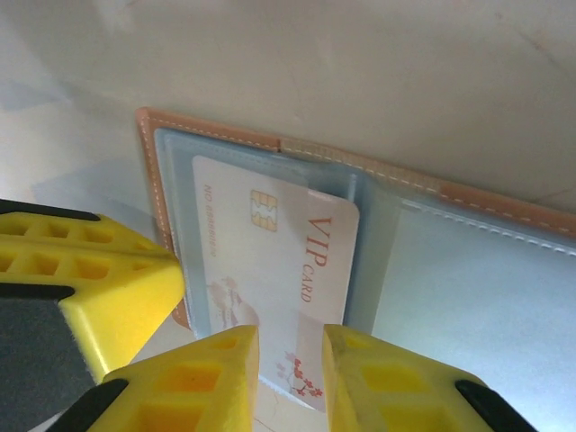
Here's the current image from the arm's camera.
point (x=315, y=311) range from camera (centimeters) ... 10.7
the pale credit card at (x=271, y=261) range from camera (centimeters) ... 10.8
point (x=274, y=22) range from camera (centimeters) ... 8.6
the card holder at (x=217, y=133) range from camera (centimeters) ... 10.8
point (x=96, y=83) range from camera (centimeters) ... 13.9
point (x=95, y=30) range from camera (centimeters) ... 12.6
